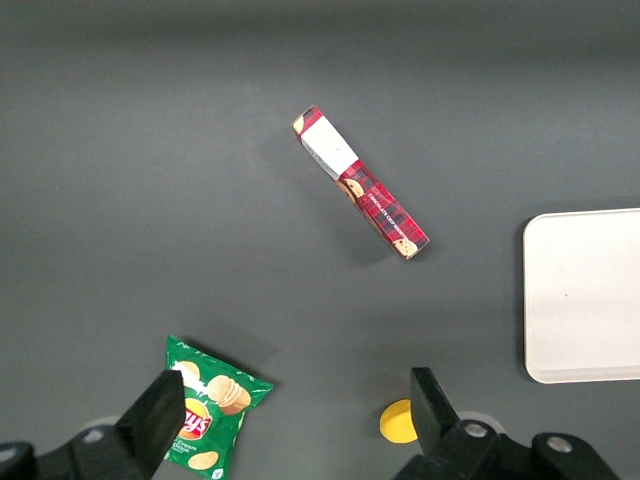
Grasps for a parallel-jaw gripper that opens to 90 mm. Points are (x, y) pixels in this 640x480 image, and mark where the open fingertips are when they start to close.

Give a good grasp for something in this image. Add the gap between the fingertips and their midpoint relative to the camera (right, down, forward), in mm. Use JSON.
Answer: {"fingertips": [[344, 197], [375, 170]], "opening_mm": 57, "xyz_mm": [51, -84, 535]}

